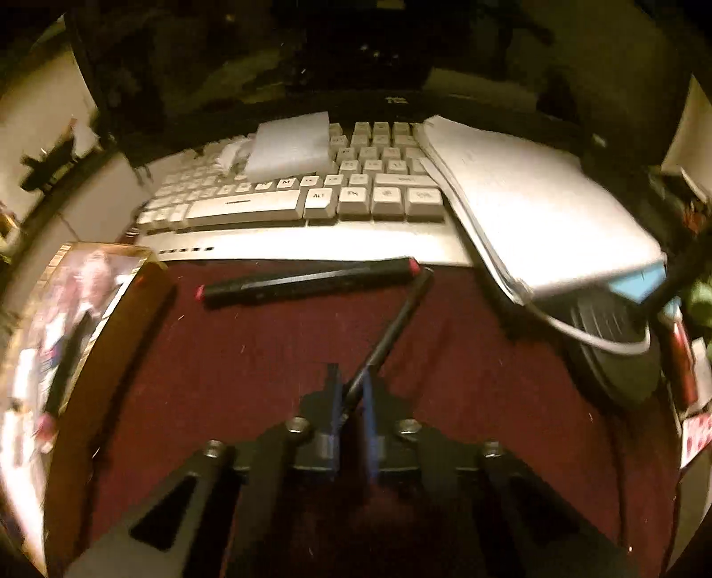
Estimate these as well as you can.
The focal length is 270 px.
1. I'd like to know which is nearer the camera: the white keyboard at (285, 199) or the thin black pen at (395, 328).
I'd say the thin black pen.
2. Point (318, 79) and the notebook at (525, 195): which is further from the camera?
Point (318, 79) is more distant.
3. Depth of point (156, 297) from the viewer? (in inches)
About 6.5 in.
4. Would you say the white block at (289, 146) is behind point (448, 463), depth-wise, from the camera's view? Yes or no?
Yes
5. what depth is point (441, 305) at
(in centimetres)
Point (441, 305) sits about 15.2 cm away.
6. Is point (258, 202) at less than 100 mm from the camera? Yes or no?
No
